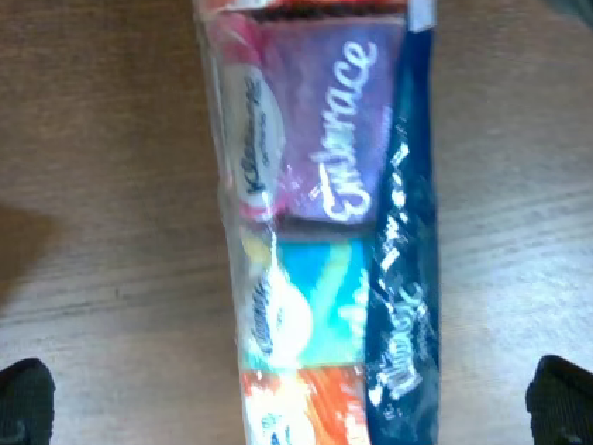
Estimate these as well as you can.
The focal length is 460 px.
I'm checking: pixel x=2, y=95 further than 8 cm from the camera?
yes
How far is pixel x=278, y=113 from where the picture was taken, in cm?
Its depth is about 11.1 cm.
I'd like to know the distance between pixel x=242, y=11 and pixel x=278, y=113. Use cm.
It comes to 2.4 cm.
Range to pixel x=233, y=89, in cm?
Depth: 11.5 cm.
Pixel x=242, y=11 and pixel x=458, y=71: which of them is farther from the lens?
I think pixel x=458, y=71.
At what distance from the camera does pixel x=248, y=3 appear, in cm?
Pixel x=248, y=3 sits about 10.3 cm away.
